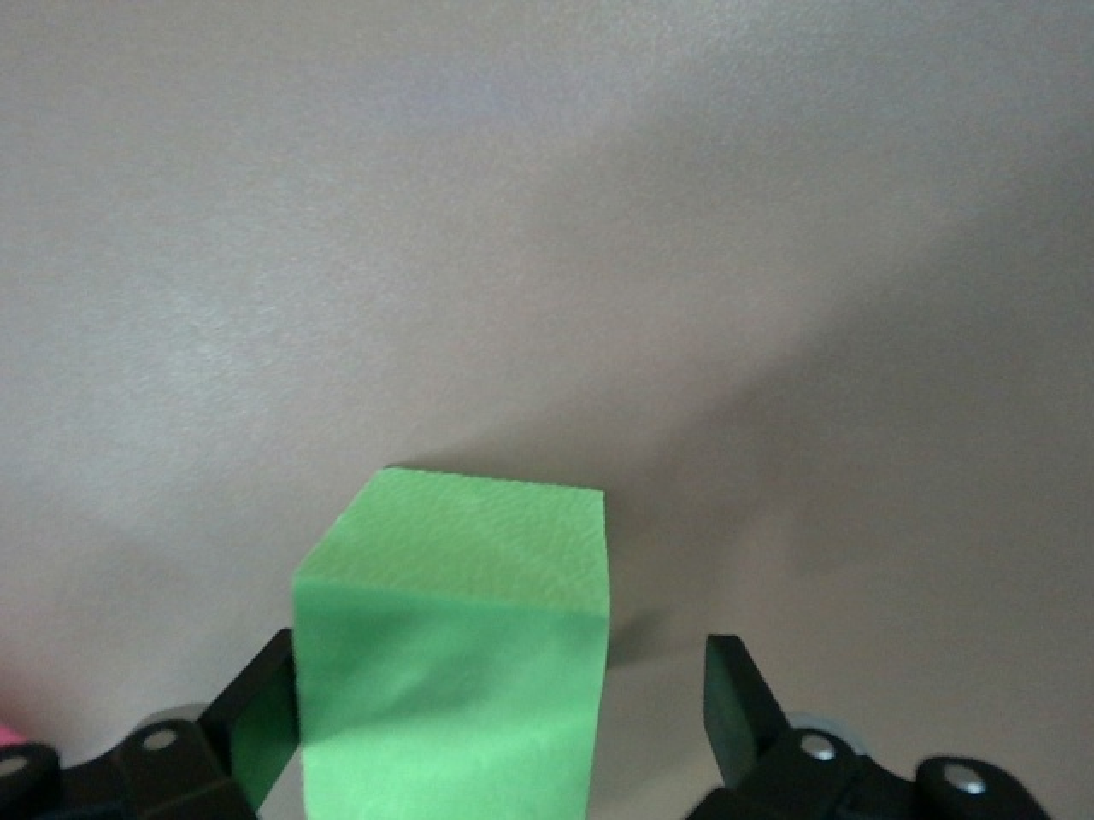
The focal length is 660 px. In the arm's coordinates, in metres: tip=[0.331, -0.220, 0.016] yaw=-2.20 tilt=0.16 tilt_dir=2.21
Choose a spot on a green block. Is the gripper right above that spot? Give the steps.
Green block: at (450, 636)
Spot straight below the gripper: (510, 667)
Offset right in the image ≈ -0.006 m
Offset up in the image ≈ 0.032 m
Image right, in the arm's axes = (cos(yaw), sin(yaw)) = (cos(-2.20), sin(-2.20)) = (-0.589, -0.808)
Image up, in the arm's axes = (-sin(yaw), cos(yaw)) = (0.808, -0.589)
Move = offset right · image right + offset up · image up = -0.006 · (-0.589, -0.808) + 0.032 · (0.808, -0.589) = (0.029, -0.014) m
New position = tip + move = (0.331, -0.220) + (0.029, -0.014) = (0.360, -0.234) m
Length of the move = √(0.029² + (-0.014)²) = 0.032 m
Lined up (within 0.02 m)? 0.032 ≥ 0.02, so no
